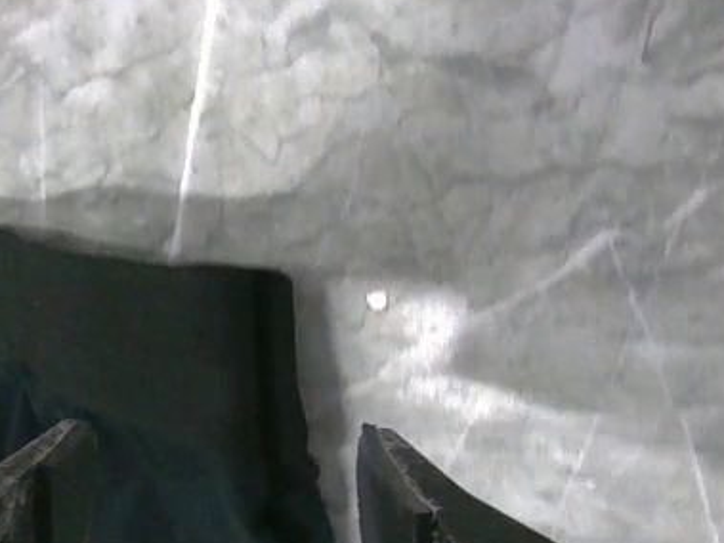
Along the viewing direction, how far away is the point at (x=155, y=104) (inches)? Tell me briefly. About 6.9 inches from the camera.
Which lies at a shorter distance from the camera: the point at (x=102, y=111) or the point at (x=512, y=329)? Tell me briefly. Going with the point at (x=512, y=329).
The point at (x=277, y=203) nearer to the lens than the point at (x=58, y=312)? yes
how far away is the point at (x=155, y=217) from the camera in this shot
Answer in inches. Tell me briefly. It's roughly 7.3 inches from the lens.
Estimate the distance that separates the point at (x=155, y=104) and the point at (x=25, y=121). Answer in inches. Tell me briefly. Best guess: 1.6 inches.
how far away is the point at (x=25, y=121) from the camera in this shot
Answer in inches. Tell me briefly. 7.6 inches, roughly.
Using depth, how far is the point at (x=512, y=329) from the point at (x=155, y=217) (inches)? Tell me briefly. roughly 3.3 inches
